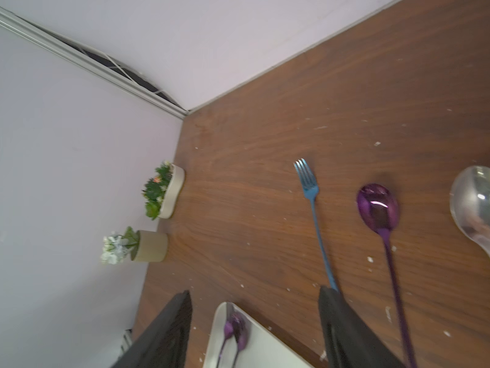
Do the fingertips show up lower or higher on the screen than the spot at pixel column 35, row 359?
Higher

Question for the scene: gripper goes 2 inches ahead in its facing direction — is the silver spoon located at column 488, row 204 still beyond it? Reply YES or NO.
YES

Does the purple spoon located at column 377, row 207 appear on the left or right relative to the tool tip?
Right

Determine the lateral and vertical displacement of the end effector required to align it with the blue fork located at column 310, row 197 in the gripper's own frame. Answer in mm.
Right: 95 millimeters; down: 62 millimeters

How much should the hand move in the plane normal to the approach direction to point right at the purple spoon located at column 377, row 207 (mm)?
Right: 141 millimeters; down: 31 millimeters

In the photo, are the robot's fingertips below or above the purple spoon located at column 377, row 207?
Below

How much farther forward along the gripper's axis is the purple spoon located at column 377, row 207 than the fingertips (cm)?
About 12.6 centimeters

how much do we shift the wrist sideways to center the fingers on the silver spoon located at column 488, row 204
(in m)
Right: 0.193 meters

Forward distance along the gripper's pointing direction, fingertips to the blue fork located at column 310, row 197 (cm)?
About 19.9 centimeters

